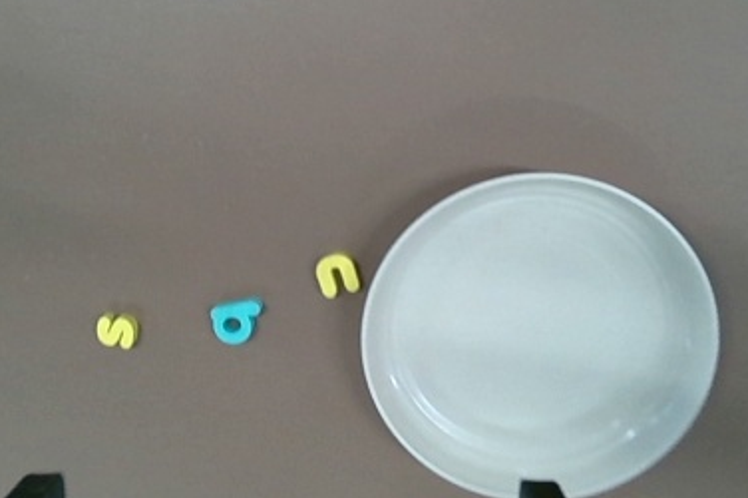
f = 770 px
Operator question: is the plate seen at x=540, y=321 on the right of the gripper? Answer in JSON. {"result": true}
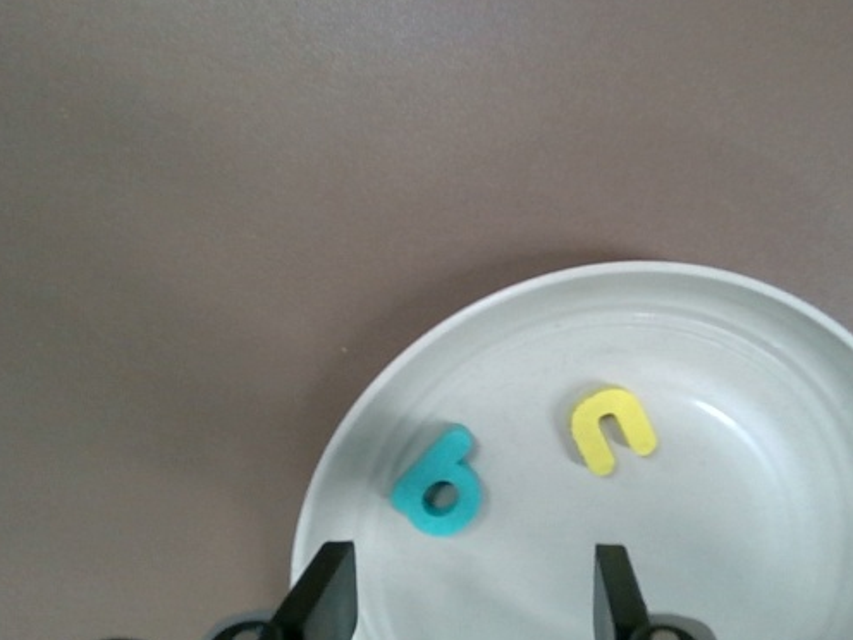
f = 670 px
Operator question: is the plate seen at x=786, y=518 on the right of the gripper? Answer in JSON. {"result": true}
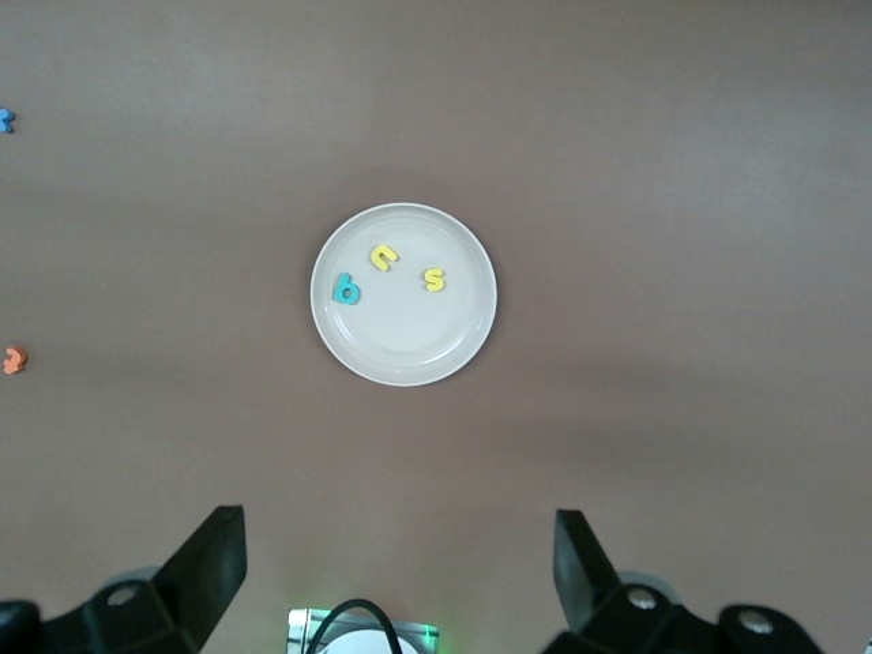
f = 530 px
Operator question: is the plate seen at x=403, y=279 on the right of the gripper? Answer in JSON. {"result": false}
